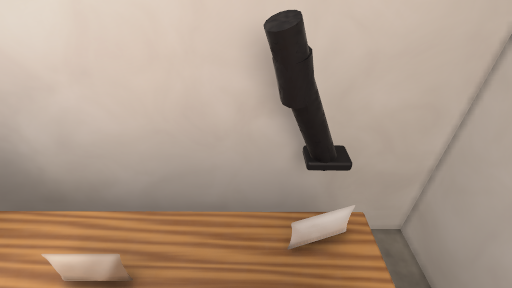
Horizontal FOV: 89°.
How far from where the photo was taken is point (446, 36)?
103.1 cm

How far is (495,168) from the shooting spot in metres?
1.091

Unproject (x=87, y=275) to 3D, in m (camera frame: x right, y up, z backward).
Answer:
(-0.454, -0.354, -0.702)

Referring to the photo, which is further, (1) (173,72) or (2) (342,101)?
(2) (342,101)

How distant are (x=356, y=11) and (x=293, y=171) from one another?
82.4 centimetres

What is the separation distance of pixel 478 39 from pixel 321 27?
63.6 cm

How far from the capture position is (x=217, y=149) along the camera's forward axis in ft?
4.447

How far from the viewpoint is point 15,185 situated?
1.496 m

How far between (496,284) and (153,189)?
1.690m

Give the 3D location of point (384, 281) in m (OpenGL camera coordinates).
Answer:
(0.376, -0.403, -0.763)

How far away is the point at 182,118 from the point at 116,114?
0.307m

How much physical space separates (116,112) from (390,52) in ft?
4.047

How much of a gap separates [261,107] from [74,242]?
0.867 metres

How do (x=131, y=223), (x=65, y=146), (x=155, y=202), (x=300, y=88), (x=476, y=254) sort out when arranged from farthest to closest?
(x=155, y=202)
(x=65, y=146)
(x=476, y=254)
(x=131, y=223)
(x=300, y=88)

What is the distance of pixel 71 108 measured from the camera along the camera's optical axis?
1204 mm

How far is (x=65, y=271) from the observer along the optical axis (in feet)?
2.274

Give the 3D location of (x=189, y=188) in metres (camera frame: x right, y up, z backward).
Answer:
(-0.389, -0.260, -1.525)

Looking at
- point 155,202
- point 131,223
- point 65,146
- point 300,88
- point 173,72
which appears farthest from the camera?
point 155,202

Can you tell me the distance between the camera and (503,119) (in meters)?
1.058

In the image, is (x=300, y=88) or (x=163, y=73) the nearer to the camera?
(x=300, y=88)

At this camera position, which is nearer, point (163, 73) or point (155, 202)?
point (163, 73)

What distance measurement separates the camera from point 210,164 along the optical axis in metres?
1.416

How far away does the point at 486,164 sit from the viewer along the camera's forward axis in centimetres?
113.2
